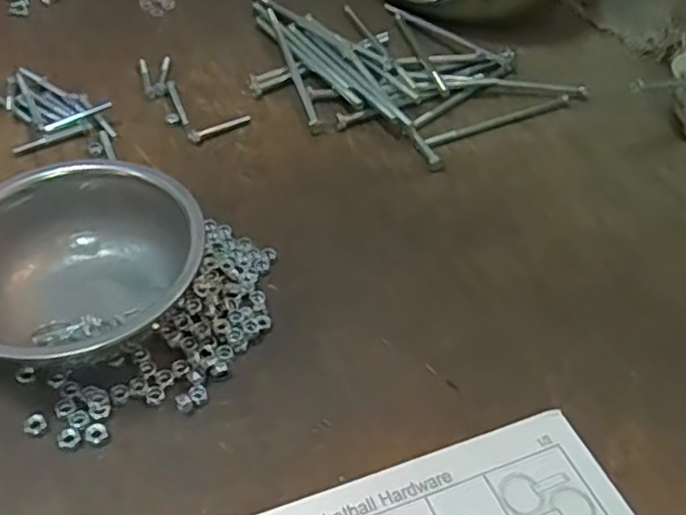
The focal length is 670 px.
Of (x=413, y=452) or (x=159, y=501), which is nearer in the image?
(x=159, y=501)

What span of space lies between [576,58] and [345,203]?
0.486 meters

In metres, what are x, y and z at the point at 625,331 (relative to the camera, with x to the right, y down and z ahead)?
(0.230, 0.061, 0.554)

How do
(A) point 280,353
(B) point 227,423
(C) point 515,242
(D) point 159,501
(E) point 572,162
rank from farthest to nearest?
(E) point 572,162 → (C) point 515,242 → (A) point 280,353 → (B) point 227,423 → (D) point 159,501

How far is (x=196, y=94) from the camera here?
71.8cm

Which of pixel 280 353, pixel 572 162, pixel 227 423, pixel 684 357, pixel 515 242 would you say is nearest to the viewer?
pixel 227 423

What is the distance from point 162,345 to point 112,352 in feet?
0.122

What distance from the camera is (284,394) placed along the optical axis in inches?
18.25

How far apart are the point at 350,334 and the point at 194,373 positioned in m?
0.121

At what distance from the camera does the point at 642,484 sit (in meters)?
0.464

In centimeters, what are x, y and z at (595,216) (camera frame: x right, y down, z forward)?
(24.7, -4.1, 66.5)

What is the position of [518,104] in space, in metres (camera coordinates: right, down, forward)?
(0.205, -0.179, 0.789)

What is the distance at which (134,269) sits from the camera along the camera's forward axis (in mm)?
507

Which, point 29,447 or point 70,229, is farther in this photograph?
point 70,229

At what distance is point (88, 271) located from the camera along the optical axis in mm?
501

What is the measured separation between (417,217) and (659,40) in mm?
530

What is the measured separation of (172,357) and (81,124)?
292mm

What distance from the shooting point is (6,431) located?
41.5 centimetres

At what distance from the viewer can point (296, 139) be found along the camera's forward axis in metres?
0.682

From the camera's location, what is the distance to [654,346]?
0.549m

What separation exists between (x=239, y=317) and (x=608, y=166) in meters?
0.467

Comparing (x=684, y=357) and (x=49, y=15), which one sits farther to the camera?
(x=49, y=15)

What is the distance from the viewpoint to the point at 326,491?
40.6cm
